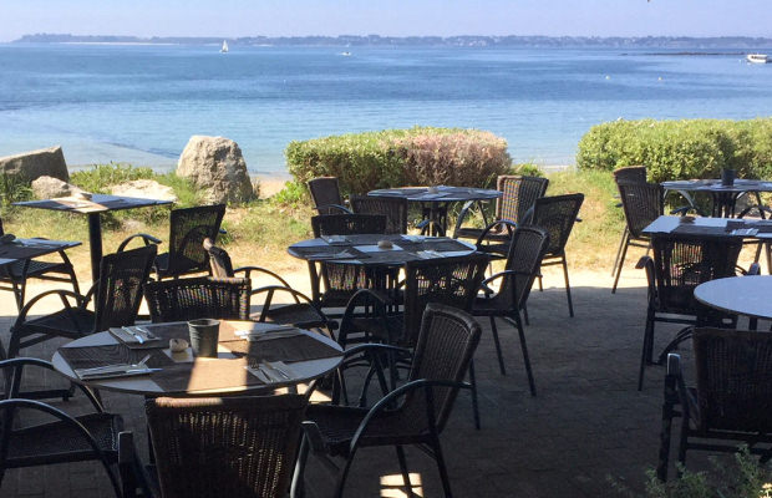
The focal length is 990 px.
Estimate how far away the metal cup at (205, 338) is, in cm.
358.8
